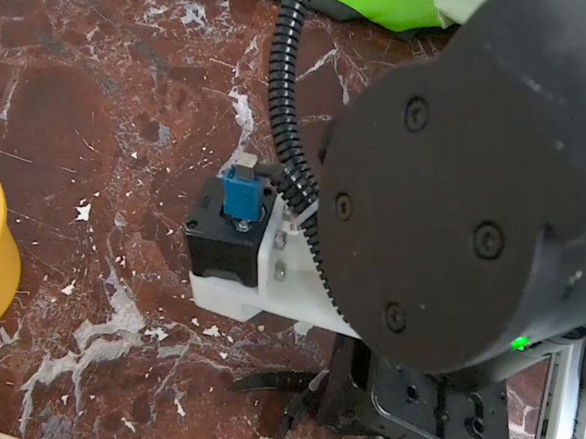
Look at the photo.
Q: Where along the depth axis is the point at (548,428), counting from the camera? (Unit: cm)
A: 29.5
Q: In terms of distance to the camera, which is greater: the worktop at (135,63) or the point at (461,147)? (Use n/a if it's out of view.)
A: worktop at (135,63)
